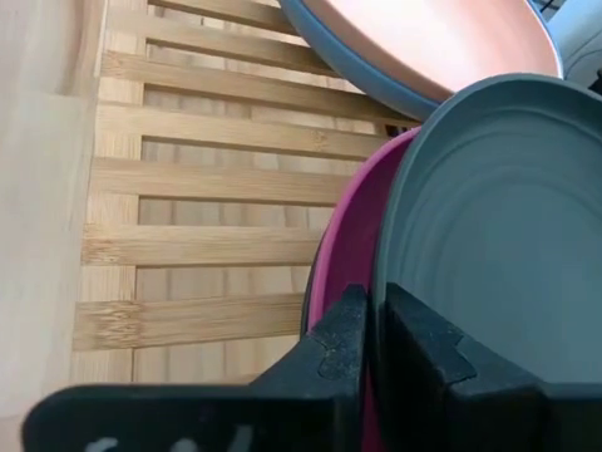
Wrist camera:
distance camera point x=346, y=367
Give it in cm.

That's 6.2 cm.

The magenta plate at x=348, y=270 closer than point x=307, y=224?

yep

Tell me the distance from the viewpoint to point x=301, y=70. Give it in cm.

Roughly 22.6 cm from the viewpoint.

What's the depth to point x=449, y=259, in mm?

That's 133 mm.

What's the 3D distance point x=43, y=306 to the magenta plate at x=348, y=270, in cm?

Straight line: 24.5 cm.

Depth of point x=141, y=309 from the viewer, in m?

The depth is 0.140 m.

